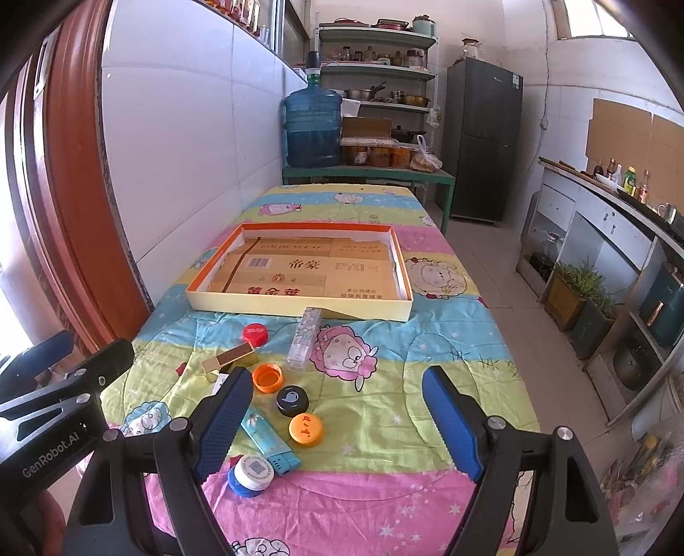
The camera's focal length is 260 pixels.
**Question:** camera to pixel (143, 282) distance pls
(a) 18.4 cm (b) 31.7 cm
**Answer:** (b) 31.7 cm

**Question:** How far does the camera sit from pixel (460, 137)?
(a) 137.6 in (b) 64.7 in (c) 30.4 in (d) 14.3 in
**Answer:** (b) 64.7 in

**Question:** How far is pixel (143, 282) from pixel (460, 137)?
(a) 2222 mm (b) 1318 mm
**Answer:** (a) 2222 mm

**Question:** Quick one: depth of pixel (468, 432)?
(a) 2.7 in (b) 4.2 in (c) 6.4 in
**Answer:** (a) 2.7 in

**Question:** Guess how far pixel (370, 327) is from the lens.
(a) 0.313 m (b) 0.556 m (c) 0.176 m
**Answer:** (a) 0.313 m

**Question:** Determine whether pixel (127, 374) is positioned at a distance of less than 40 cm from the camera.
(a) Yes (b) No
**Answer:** (a) Yes

